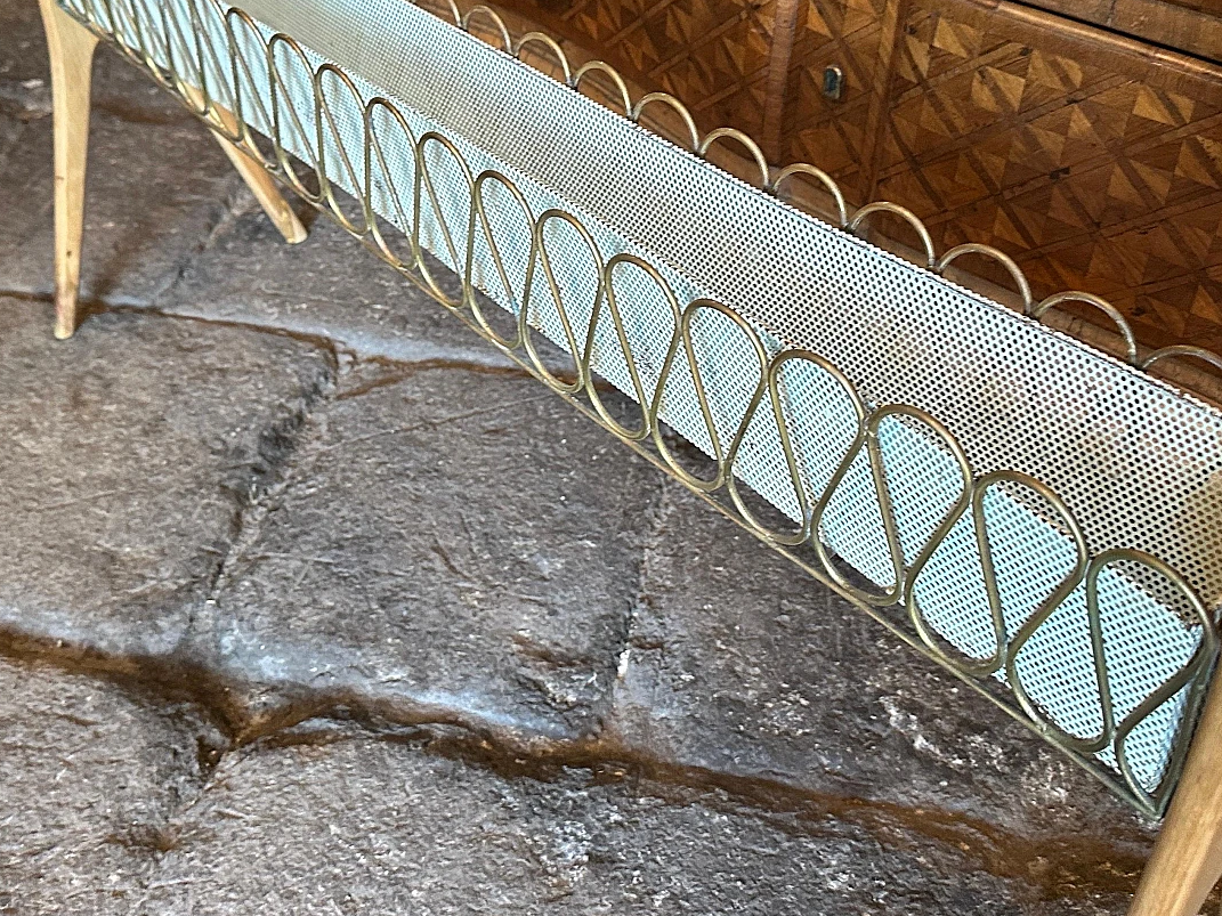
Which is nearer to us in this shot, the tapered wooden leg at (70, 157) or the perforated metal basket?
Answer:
the perforated metal basket
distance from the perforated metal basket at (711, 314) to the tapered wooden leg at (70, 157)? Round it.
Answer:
approximately 2 ft
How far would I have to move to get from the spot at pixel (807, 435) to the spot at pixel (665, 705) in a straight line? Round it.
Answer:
approximately 1 ft
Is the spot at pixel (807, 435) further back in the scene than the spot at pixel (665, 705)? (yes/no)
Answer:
no
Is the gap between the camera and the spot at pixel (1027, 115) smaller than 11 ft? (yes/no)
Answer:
yes
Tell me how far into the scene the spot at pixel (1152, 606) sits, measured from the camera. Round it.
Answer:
approximately 4 ft
